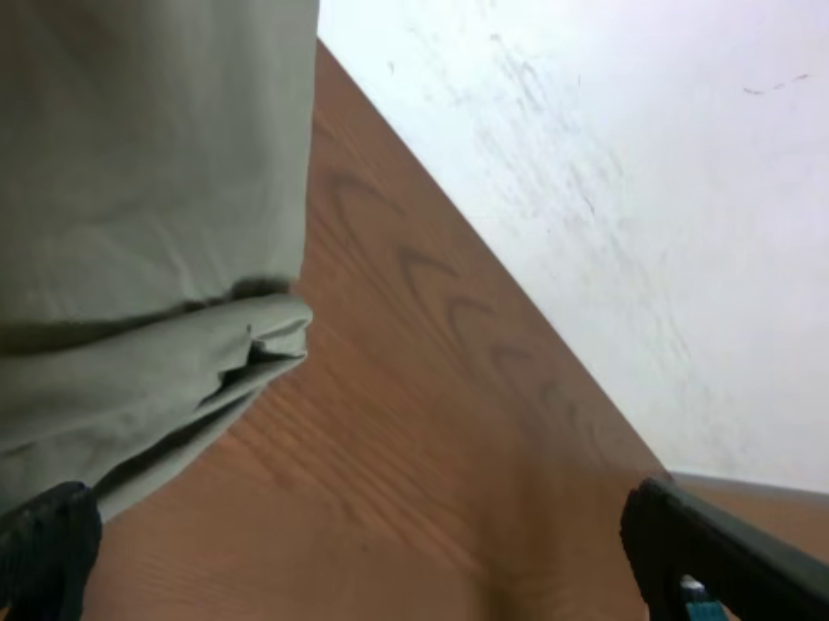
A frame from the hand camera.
What left-right and up-down translation of the end effector aligns it with the cloth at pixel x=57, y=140, leaving depth alone?
a) right 11.4 centimetres, then down 3.8 centimetres
b) left 11.4 centimetres, then up 3.8 centimetres
c) left 11.4 centimetres, then down 3.8 centimetres
d) right 11.4 centimetres, then up 3.8 centimetres
b)

How much farther forward along the tool axis is the cloth than the fingertips?
a) 7.0 centimetres
b) 3.4 centimetres
c) 14.5 centimetres
d) 29.9 centimetres
c)

